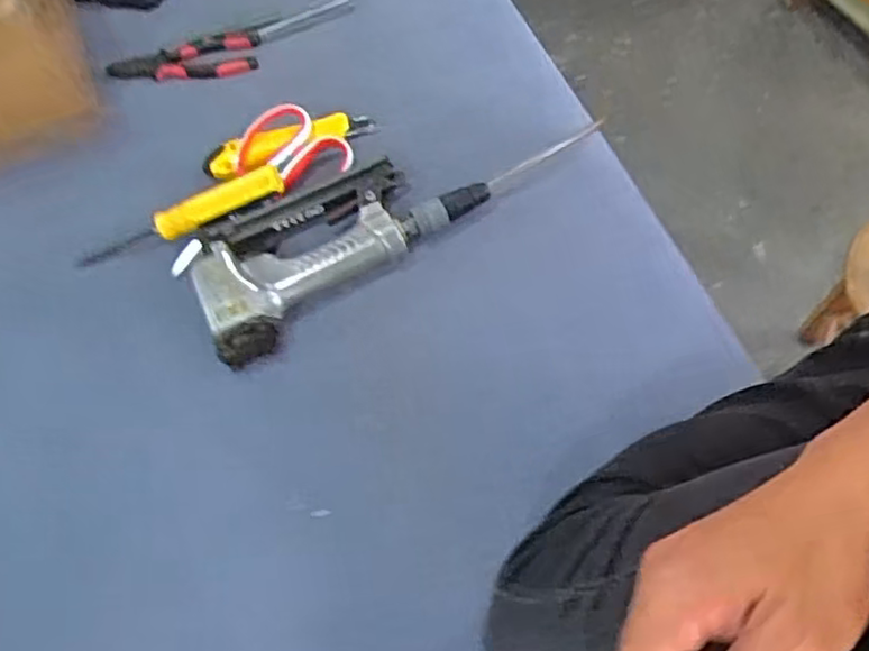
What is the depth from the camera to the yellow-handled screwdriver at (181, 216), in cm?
70.1
